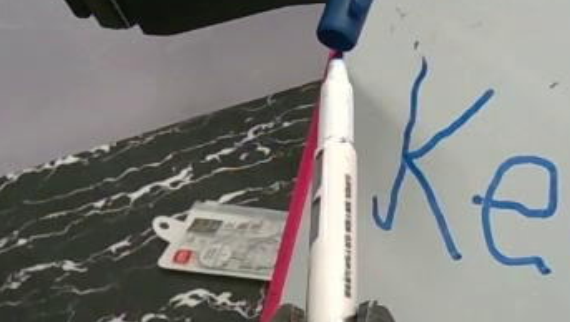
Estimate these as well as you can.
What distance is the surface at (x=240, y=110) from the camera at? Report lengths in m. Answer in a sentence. In this image, the depth of the surface at (x=240, y=110) is roughly 0.744 m.
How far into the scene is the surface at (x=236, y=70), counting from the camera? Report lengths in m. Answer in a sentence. The range from the camera to the surface at (x=236, y=70) is 0.798 m.
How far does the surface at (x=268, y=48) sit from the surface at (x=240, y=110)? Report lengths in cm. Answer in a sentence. The 3D distance between the surface at (x=240, y=110) and the surface at (x=268, y=48) comes to 9.8 cm.
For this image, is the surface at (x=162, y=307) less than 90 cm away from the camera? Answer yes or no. Yes.
